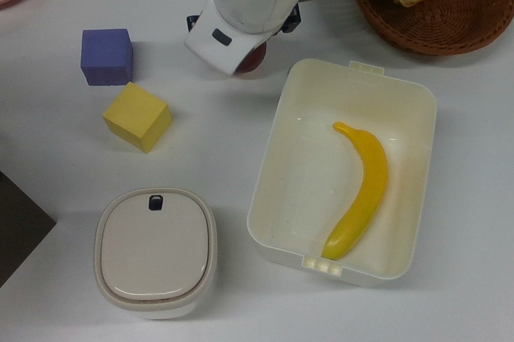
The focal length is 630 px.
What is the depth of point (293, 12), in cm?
79.4
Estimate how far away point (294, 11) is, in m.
0.80
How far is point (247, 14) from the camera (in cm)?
59.7
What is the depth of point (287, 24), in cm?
80.4
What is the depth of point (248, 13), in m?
0.59
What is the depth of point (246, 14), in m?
0.60
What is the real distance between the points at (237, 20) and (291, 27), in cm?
18.8
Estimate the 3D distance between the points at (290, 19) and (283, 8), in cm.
20.7
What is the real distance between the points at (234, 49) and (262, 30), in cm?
3.7
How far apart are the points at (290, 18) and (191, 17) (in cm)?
12.3
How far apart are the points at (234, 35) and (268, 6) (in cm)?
10.9
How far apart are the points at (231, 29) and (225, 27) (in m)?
0.007
